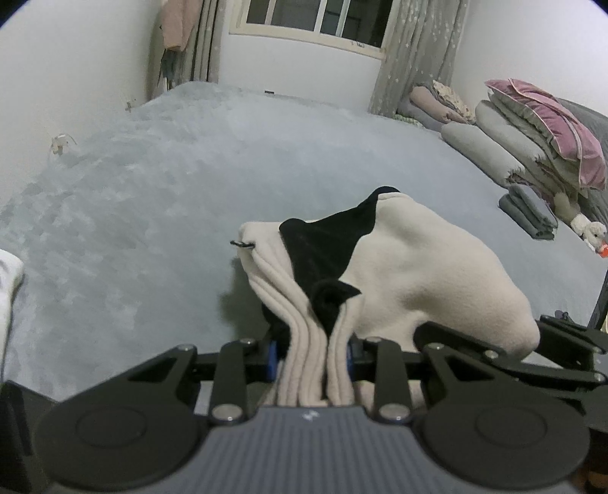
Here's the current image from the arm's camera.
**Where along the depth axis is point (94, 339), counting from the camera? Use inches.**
Maybe 6.9 inches.

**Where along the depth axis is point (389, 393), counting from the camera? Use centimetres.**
The camera is 7.1 centimetres from point (389, 393).

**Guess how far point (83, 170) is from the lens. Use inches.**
It's roughly 14.2 inches from the lens.

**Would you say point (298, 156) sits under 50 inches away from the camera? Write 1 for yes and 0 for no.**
1

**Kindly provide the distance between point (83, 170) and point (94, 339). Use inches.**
approx 14.6 inches

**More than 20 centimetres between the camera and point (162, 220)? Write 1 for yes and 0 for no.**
1

